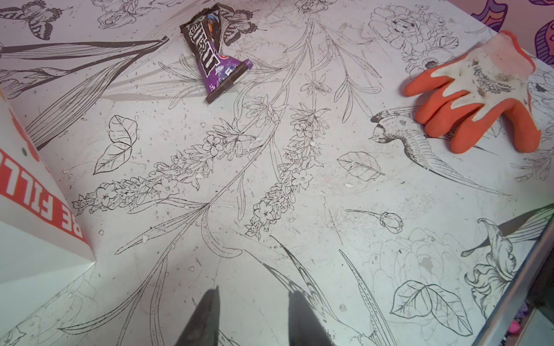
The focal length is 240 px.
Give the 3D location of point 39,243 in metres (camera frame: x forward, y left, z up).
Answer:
(0.130, 0.137, -0.038)

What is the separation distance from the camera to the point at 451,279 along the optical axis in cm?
23.6

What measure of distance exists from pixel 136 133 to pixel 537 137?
449mm

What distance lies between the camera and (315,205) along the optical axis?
9.58 inches

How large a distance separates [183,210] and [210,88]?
0.435 feet

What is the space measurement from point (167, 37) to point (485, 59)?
1.416ft

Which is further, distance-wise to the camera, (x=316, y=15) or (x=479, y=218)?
(x=316, y=15)

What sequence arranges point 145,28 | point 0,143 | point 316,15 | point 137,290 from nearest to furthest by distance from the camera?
point 0,143
point 137,290
point 145,28
point 316,15

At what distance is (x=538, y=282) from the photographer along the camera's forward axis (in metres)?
0.246

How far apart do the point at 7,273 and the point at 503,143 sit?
482mm

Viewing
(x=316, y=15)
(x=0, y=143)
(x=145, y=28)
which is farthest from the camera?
(x=316, y=15)

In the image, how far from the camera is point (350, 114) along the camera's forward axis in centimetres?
30.4

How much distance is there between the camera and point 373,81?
338 mm

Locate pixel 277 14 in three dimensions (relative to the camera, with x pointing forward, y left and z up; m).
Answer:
(0.371, 0.002, 0.229)

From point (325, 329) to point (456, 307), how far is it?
0.117 meters

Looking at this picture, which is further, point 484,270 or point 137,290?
point 484,270

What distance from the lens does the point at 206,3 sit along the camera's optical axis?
0.356m

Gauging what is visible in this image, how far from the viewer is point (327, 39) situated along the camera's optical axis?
1.189ft

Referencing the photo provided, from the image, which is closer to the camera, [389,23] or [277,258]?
[277,258]

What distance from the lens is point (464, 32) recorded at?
0.426 meters

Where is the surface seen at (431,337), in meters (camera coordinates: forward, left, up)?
(0.212, -0.122, -0.123)

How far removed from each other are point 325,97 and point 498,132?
0.221 metres

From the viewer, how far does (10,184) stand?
112 millimetres
